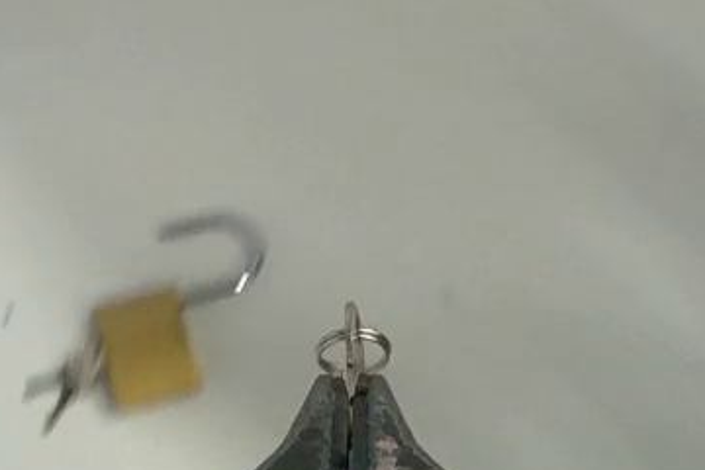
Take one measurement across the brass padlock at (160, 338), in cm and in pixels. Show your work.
Actual span ≈ 6.7 cm
Endpoints: (116, 300), (200, 373)
Span in pixels = √((200 - 116)² + (373 - 300)²) = 111 px
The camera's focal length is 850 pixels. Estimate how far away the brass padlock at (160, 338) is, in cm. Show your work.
Distance = focal length · actual span / span in pixels = 850 · 6.7 / 111 = 51.3 cm
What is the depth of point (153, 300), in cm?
51.0
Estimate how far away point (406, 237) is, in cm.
56.5
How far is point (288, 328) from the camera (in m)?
0.53
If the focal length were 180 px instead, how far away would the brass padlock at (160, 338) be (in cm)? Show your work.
Distance = focal length · actual span / span in pixels = 180 · 6.7 / 111 = 10.9 cm
